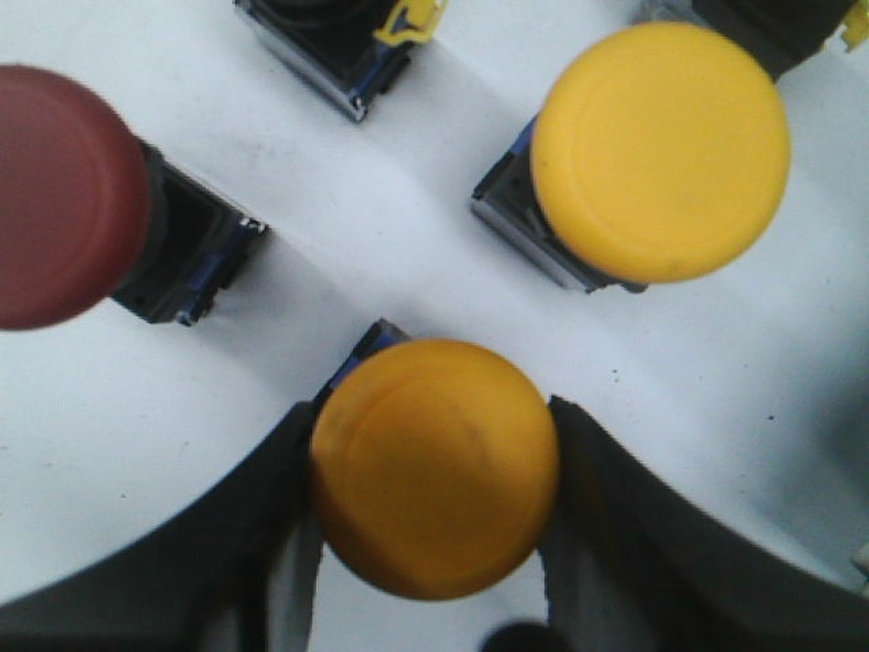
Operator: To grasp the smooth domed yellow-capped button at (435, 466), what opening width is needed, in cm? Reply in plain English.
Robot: The smooth domed yellow-capped button at (435, 466) is approximately 3.8 cm in width.
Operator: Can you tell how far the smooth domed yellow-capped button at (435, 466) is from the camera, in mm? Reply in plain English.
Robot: Relative to the camera, the smooth domed yellow-capped button at (435, 466) sits at a depth of 99 mm.
